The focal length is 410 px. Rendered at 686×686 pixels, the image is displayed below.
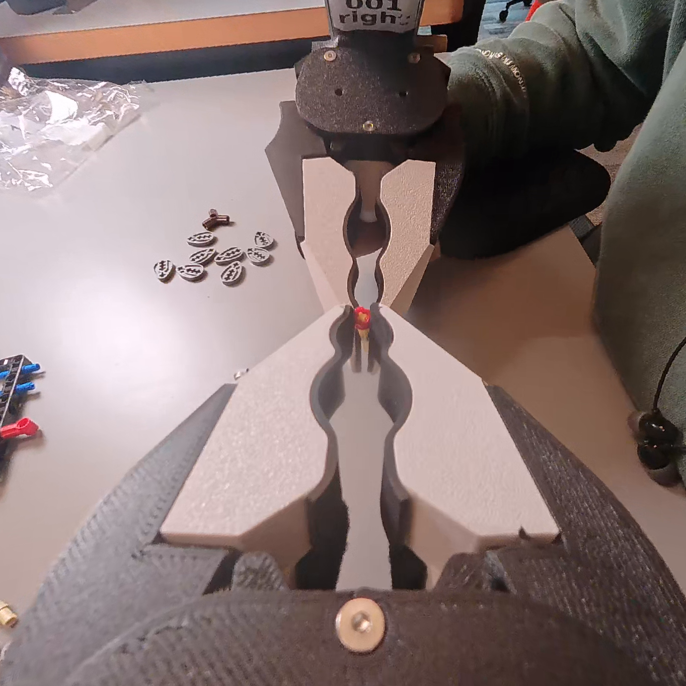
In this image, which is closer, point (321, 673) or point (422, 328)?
point (321, 673)

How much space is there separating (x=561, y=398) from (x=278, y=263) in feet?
0.732

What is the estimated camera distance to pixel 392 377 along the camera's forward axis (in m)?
0.101

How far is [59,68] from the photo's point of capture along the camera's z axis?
61.7 cm

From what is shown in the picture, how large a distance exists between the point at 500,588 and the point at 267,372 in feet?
0.217

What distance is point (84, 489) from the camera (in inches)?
8.76

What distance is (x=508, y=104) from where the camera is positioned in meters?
0.287

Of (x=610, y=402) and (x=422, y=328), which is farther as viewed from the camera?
(x=422, y=328)

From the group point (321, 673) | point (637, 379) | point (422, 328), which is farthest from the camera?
point (422, 328)

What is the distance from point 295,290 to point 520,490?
25.2cm

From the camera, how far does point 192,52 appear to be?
60.5 centimetres

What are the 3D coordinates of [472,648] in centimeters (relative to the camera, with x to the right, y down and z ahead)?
(1.6, 3.6, 4.7)

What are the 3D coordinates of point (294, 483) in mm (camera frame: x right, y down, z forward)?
(-8, 25, 73)

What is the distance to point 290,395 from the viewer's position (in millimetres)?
93

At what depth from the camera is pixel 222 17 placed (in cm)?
55.3

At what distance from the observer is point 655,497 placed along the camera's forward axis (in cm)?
18.6

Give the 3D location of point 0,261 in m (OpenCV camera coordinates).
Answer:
(-0.292, -0.069, 0.365)

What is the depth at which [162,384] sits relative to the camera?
0.261 metres

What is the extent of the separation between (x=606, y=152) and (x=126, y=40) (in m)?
0.621

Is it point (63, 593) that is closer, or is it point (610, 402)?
point (63, 593)

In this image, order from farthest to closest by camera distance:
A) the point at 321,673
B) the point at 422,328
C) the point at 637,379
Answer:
the point at 422,328 → the point at 637,379 → the point at 321,673

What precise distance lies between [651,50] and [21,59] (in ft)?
2.491
